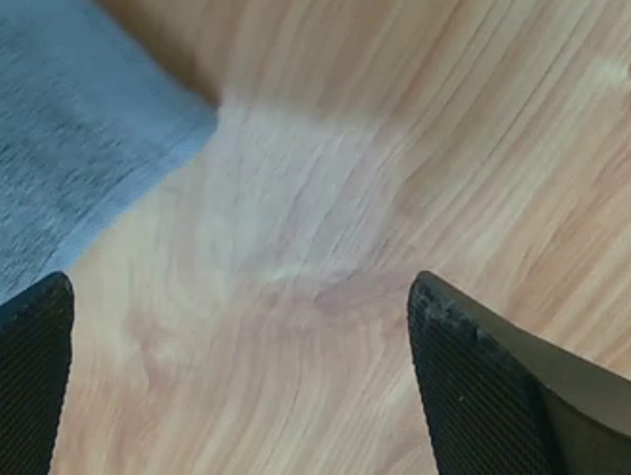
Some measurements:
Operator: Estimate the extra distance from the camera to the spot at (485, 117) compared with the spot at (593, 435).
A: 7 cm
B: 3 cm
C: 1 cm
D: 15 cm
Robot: A
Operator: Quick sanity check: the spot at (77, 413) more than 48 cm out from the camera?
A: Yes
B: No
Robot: B
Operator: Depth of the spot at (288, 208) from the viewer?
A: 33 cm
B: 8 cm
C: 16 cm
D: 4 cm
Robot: C
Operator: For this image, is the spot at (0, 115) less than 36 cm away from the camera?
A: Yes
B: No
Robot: A
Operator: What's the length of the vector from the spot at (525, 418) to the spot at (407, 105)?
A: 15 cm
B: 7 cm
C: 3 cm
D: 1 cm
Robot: B
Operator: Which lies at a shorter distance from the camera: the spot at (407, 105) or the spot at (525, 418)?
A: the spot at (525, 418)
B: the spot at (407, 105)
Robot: A
